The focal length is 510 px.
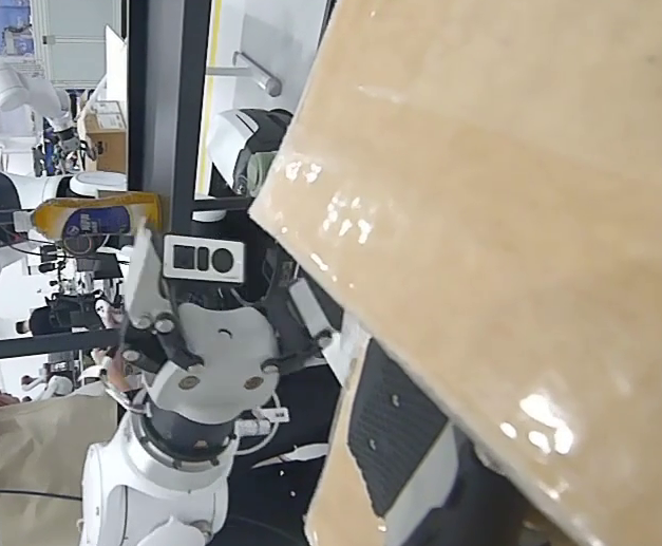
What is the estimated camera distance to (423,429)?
88mm

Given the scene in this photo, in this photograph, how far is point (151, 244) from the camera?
0.221 metres

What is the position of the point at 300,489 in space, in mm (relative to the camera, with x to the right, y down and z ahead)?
(-58, 388, 924)

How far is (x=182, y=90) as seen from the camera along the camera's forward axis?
18.42 inches

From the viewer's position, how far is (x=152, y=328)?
0.757ft

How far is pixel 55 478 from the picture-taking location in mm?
683

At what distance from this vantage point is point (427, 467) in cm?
8.2

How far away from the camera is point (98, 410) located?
0.776m

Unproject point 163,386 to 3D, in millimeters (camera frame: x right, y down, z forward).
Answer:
(-86, 61, 253)

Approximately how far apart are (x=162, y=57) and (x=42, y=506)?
63.6cm

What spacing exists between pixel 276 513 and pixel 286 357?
693mm

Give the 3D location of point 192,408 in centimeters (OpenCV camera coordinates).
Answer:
(-7.5, 7.5, 26.9)

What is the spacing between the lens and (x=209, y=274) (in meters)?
0.322

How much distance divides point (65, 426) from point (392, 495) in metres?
0.792

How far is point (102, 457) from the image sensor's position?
0.325 meters
